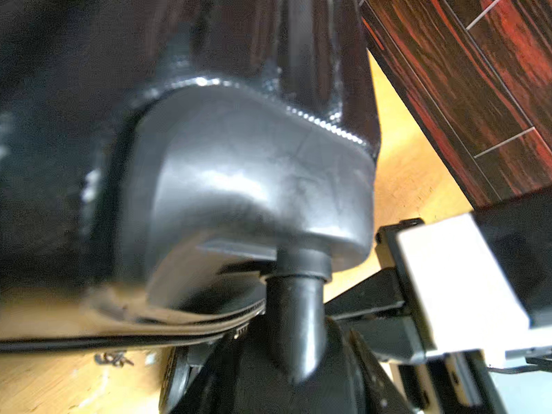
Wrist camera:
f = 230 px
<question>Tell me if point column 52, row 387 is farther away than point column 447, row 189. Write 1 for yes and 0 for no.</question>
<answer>0</answer>
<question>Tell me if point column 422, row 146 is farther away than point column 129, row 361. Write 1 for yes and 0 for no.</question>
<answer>1</answer>
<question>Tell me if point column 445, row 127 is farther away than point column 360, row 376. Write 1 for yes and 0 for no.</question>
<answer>1</answer>
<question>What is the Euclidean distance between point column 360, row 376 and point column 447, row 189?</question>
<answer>58.8 cm</answer>
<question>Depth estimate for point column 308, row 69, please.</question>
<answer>6.1 cm</answer>
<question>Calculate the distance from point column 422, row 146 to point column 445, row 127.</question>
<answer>8.1 cm</answer>
